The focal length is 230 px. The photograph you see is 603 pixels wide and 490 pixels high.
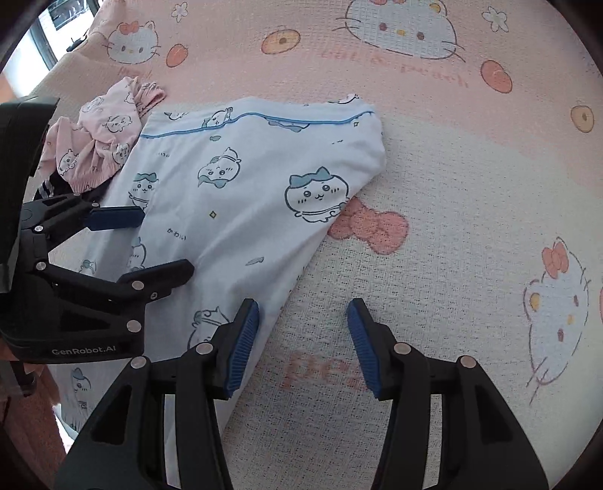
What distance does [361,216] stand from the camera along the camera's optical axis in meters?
0.141

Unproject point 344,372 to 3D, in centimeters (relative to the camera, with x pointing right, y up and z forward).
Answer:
(2.4, -6.6, 11.1)

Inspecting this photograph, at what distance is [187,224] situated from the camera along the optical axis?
149 millimetres

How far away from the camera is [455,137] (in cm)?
15.4

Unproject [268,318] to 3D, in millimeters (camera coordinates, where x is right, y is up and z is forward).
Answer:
(-18, -37, 124)

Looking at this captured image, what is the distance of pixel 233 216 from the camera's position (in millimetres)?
143

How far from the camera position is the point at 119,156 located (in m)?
0.211

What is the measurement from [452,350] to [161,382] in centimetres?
14.2

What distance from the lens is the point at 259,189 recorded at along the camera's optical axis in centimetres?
14.6

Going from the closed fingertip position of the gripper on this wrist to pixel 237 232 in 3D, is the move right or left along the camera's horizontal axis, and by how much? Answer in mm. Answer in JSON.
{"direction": "left", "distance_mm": 39}

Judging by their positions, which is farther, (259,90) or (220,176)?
(259,90)

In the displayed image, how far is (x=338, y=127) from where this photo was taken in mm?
155

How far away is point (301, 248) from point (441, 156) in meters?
0.135

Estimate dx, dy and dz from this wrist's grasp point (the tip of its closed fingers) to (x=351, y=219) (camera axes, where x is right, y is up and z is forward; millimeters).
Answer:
(31, 56, 12)

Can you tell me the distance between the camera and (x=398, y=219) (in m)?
0.136

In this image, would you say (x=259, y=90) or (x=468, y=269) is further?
(x=259, y=90)

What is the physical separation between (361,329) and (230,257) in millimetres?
86

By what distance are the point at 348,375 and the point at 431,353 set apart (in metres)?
0.048

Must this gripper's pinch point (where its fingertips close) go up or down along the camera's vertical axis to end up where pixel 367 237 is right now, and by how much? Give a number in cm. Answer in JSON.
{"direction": "up", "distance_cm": 4.5}

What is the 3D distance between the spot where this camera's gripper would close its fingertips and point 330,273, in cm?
2.9

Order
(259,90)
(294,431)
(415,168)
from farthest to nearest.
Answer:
(259,90), (415,168), (294,431)

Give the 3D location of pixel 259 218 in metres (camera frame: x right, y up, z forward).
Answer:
(-0.025, 0.020, 0.139)

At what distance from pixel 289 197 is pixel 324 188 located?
22 millimetres

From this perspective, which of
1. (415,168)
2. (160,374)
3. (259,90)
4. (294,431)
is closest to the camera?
(160,374)

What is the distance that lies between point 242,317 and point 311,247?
0.185 feet

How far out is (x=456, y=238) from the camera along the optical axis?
0.124 metres
